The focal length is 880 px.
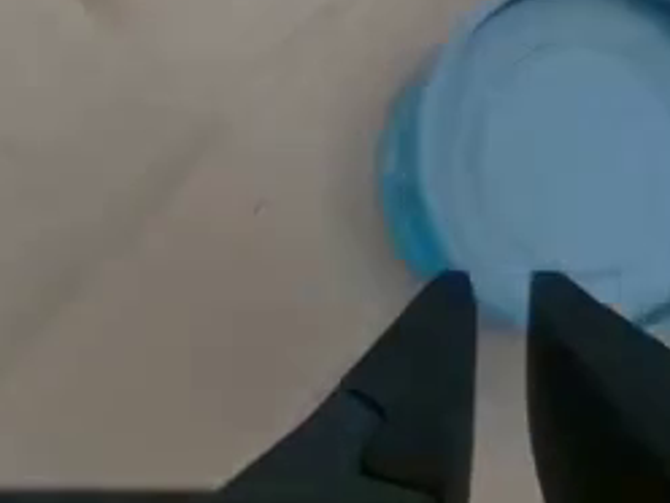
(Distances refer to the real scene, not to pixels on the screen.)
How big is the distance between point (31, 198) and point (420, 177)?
0.069m

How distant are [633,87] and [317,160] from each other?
58 millimetres

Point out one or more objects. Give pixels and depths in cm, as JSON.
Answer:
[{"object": "tuna can", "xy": [590, 147], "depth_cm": 14.2}]

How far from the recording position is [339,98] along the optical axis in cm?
16.4

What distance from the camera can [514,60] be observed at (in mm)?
140

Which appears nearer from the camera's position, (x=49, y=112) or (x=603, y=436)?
(x=603, y=436)

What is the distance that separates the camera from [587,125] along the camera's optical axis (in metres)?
0.142

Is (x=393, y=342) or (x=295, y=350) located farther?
(x=295, y=350)

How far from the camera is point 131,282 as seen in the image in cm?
15.8

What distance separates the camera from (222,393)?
0.526ft

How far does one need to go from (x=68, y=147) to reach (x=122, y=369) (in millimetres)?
40

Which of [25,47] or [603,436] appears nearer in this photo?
[603,436]

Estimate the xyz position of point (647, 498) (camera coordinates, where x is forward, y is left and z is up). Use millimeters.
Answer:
(67, -24, -19)

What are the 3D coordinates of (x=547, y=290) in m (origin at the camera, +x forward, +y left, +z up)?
(0.103, -0.025, -0.005)

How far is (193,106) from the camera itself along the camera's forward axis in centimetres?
16.0

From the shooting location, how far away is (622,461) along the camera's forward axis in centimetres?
7.2

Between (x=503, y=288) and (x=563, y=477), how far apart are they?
0.053 m

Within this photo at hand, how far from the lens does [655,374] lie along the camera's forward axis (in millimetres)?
78
